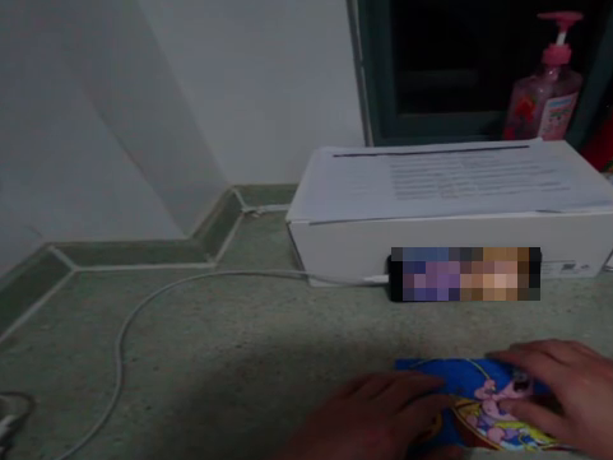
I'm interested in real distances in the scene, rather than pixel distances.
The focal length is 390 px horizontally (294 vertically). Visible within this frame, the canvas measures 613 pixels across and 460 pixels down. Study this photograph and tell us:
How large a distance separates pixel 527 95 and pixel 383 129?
23.4cm

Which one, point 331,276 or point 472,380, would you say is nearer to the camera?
point 472,380

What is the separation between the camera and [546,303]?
37.5cm

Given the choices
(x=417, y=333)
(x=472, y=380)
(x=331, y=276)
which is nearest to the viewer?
(x=472, y=380)

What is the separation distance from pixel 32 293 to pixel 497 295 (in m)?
0.54

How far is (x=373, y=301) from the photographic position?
0.43 meters

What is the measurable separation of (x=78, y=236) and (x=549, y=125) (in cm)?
65.0

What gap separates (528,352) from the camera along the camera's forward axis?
0.28m

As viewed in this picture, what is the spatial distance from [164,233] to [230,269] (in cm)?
9.7

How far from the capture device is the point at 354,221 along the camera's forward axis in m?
0.40

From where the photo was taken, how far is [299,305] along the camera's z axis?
0.45 m

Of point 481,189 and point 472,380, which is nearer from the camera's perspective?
point 472,380

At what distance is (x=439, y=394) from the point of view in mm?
294

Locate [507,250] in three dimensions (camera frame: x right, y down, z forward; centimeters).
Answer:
(20.5, 2.5, 37.5)

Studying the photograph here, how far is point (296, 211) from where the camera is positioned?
0.42m

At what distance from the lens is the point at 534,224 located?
0.36m

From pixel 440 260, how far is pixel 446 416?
0.19 metres

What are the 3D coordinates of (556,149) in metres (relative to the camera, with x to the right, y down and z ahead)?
(0.320, -0.142, 0.473)

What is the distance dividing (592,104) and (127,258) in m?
0.76

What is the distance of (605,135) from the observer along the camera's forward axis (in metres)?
0.55

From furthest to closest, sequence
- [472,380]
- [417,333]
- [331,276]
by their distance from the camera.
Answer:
1. [331,276]
2. [417,333]
3. [472,380]

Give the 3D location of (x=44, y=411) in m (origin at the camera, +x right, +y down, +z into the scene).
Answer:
(-0.228, 0.216, 0.395)
